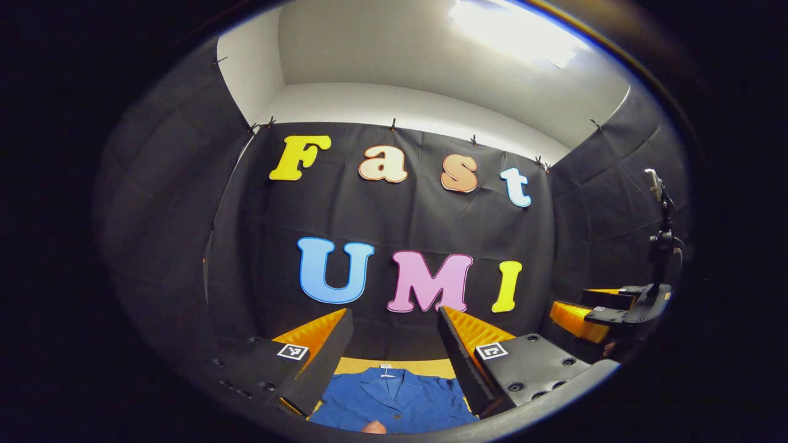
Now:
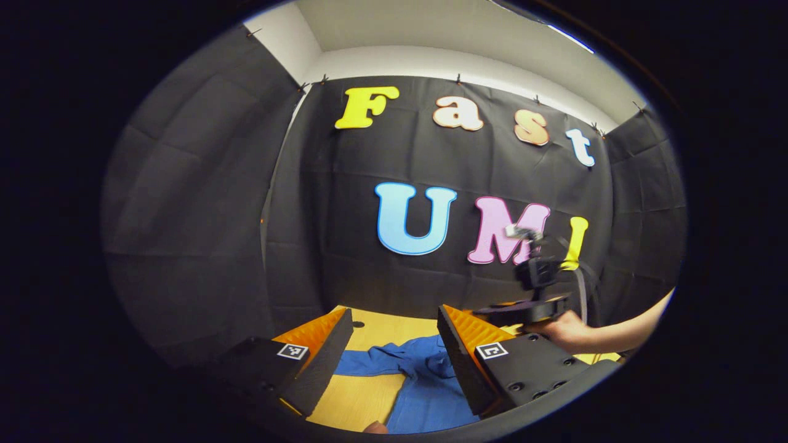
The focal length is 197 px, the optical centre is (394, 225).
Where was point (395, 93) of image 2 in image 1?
[327, 144]
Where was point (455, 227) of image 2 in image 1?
[375, 279]
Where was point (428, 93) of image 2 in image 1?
[358, 143]
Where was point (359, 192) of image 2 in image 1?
[284, 245]
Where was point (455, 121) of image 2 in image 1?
[379, 173]
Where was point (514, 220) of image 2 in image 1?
[433, 272]
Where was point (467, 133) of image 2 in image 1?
[390, 185]
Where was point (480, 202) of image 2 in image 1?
[397, 256]
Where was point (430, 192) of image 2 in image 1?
[348, 247]
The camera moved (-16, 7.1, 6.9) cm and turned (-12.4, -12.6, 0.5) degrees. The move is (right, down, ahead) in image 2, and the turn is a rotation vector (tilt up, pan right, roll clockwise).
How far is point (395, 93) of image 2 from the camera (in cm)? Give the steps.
Same point in image 1: (327, 144)
Lens distortion: too large to triangulate
Depth by eye ≈ 77.9 cm
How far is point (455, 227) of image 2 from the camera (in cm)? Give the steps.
Same point in image 1: (375, 279)
Lens distortion: too large to triangulate
Depth by eye ≈ 76.9 cm
